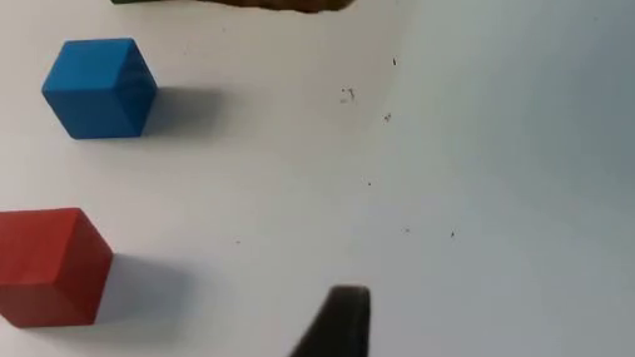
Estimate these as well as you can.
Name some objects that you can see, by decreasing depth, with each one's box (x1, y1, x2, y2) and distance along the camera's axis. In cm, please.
blue cube: [43, 39, 158, 139], 50.4 cm
red cube: [0, 208, 113, 328], 41.5 cm

